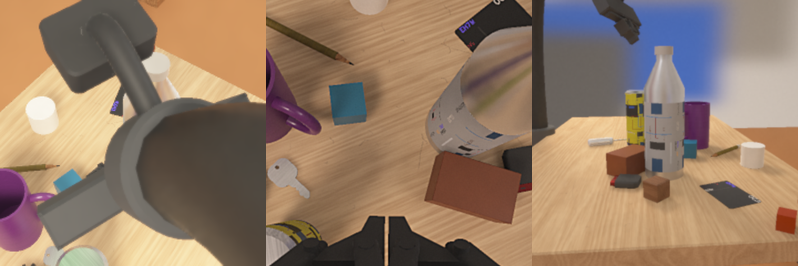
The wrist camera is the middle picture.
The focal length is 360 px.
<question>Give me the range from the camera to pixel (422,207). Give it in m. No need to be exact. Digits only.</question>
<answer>0.36</answer>
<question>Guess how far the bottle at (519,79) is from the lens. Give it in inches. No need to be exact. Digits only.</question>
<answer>8</answer>
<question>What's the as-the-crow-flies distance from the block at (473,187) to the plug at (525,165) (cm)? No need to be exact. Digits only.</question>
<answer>7</answer>
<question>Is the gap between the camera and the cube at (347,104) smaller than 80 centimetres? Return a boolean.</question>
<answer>true</answer>
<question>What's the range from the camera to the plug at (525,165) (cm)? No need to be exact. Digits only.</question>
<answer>37</answer>
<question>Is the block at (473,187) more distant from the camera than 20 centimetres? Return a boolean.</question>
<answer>true</answer>
